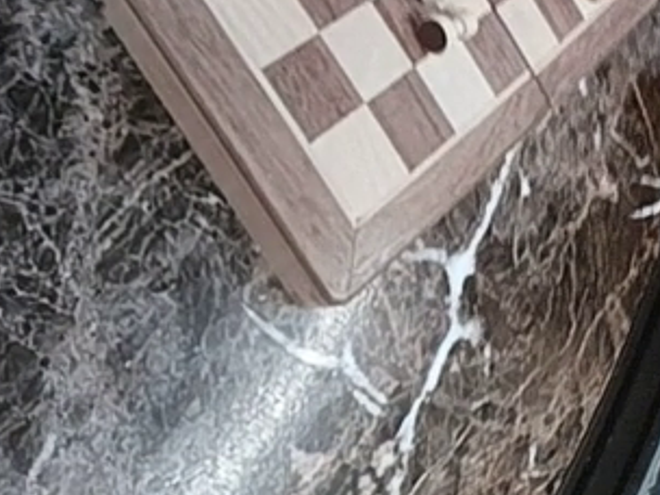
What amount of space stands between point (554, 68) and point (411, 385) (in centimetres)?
15.4

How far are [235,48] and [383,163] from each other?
6.7 centimetres

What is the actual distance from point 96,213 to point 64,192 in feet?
0.043

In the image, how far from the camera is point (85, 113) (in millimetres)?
240

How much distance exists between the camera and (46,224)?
23.0 cm

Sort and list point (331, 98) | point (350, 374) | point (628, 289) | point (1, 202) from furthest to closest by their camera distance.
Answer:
1. point (628, 289)
2. point (350, 374)
3. point (331, 98)
4. point (1, 202)

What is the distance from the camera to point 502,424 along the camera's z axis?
31.9cm

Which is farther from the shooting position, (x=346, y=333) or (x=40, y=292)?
(x=346, y=333)

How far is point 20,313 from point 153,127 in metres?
0.079

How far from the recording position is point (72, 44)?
0.240m

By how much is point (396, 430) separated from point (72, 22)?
196 millimetres

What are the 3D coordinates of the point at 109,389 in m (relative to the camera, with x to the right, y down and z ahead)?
(-0.071, 0.048, 0.235)

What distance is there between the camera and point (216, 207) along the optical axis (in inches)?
10.27

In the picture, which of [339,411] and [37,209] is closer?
[37,209]

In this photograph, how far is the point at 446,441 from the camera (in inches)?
11.88

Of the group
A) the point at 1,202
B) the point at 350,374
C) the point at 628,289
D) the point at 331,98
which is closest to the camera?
the point at 1,202

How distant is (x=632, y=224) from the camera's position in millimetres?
381

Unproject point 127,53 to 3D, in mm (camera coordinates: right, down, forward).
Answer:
(-71, -69, 249)

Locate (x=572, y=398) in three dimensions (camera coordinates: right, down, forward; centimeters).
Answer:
(11.7, 7.2, 34.3)

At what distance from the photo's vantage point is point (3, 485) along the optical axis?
0.699 ft

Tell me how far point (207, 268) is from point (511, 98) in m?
0.147

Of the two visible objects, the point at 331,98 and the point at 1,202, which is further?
the point at 331,98

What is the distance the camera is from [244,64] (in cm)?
24.4
